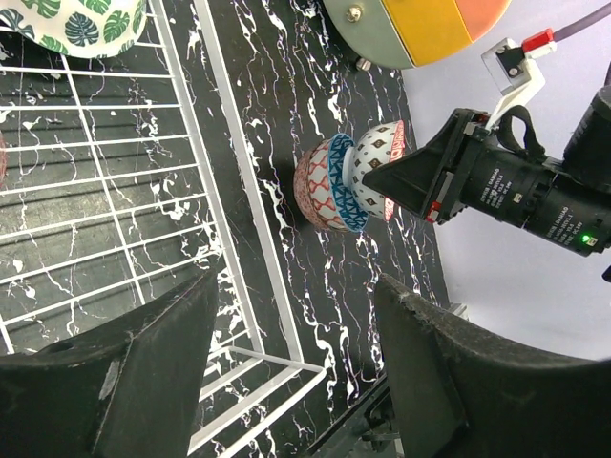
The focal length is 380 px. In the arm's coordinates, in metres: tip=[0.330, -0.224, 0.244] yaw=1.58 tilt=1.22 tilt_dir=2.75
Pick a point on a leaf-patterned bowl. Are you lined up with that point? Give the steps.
Leaf-patterned bowl: at (88, 29)
Where the gripper would land if lowered straight down: (97, 286)
Error right in the image ≈ -0.044 m
Error up in the image ≈ 0.172 m
Image right, in the arm's axes = (cos(yaw), sin(yaw)) = (cos(1.58), sin(1.58)) = (-0.009, 1.000)
Image up, in the arm's axes = (-sin(yaw), cos(yaw)) = (-1.000, -0.009)
Move = error right * image right + error up * image up = -0.044 * (-0.009, 1.000) + 0.172 * (-1.000, -0.009) = (-0.172, -0.046) m
New position = tip + move = (0.330, -0.224) + (-0.172, -0.046) = (0.158, -0.270) m
Length of the move = sqrt((-0.172)^2 + (-0.046)^2) = 0.178 m
Lined up (within 0.02 m)? 0.178 >= 0.02, so no
